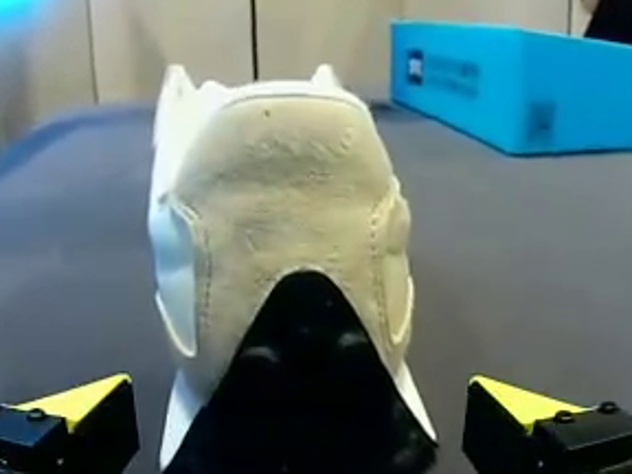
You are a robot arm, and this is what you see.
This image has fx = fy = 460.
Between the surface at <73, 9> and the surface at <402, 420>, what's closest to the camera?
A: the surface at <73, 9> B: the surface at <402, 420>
B
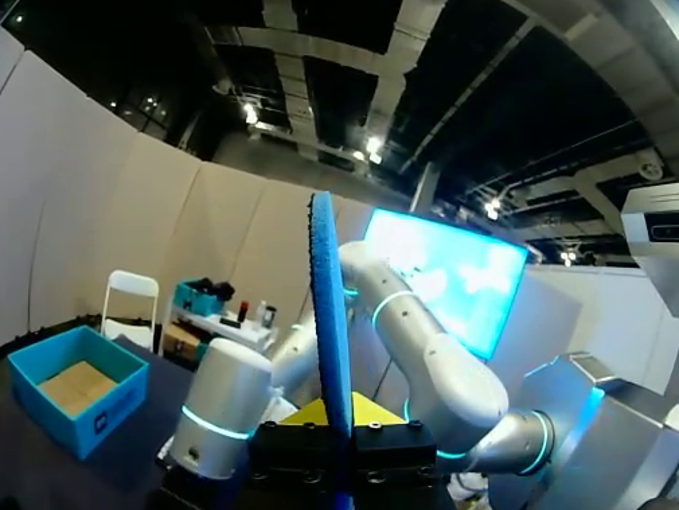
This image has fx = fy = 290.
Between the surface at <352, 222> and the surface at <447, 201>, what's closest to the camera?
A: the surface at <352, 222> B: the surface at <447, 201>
A
